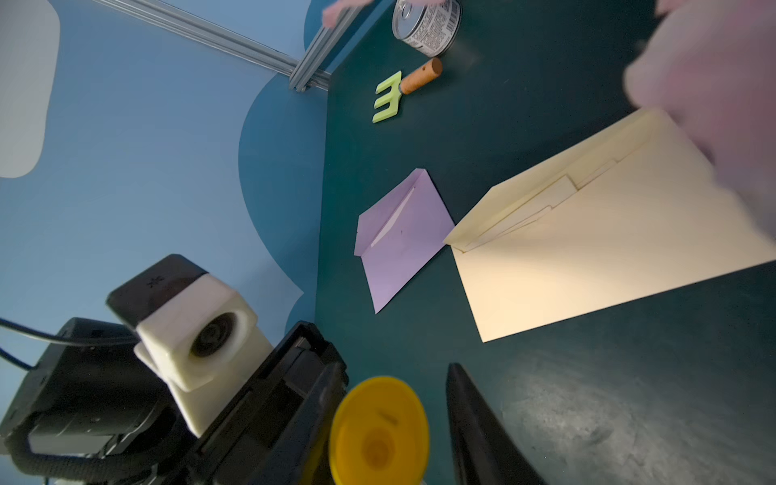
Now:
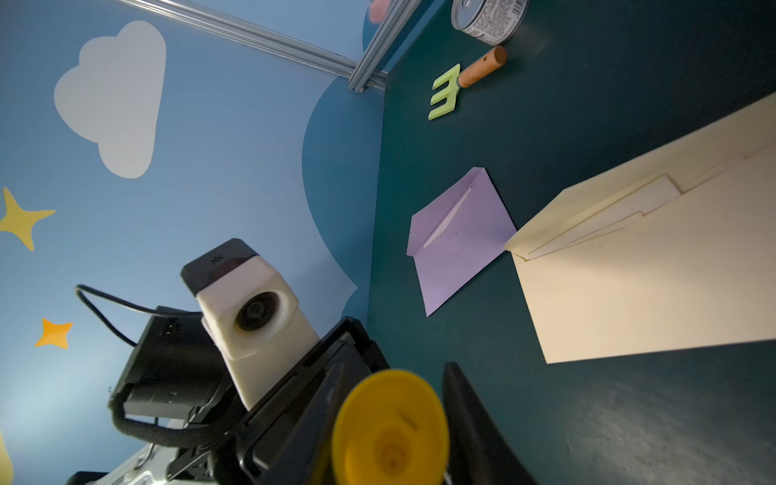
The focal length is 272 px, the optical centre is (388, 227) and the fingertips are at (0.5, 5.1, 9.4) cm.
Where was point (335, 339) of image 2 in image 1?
[290, 346]
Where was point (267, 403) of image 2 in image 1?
[221, 425]
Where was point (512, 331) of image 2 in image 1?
[452, 317]
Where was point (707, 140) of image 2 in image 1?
[593, 146]
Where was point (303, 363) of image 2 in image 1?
[257, 376]
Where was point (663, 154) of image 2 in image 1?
[563, 158]
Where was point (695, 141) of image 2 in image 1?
[585, 148]
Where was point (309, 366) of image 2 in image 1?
[265, 378]
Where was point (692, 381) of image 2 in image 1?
[588, 339]
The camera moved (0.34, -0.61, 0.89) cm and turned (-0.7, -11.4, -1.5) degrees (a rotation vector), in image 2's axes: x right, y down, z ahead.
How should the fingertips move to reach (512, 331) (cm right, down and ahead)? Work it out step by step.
Match in image 1: (452, 317)
Lens distortion: small
Without the rotation = (452, 317) rotated by (0.7, 11.4, 1.5) degrees = (510, 322)
Disparity in y = 322 - 331 = -9 px, too small to triangulate
Depth by eye ≈ 30.7 cm
Right of the camera ≈ 14.1 cm
Down from the camera ≈ 11.0 cm
From the fingertips = (right, down, depth) - fingertips = (14.1, 11.0, 30.7) - (0.5, 5.1, 9.4) = (13.6, 5.9, 21.3) cm
Between the fingers? no
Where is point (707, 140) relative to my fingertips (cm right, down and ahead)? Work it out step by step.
Match in image 1: (593, 146)
Lens distortion: small
Without the rotation = (593, 146) rotated by (0.7, 11.4, 1.5) degrees = (698, 133)
Disparity in x = 698 - 707 = -9 px, too small to triangulate
Depth by eye ≈ 18.1 cm
Right of the camera ≈ 21.4 cm
Down from the camera ≈ -5.3 cm
From the fingertips = (right, down, depth) - fingertips = (21.4, -5.3, 18.1) - (0.5, 5.1, 9.4) = (20.9, -10.4, 8.7) cm
Between the fingers? no
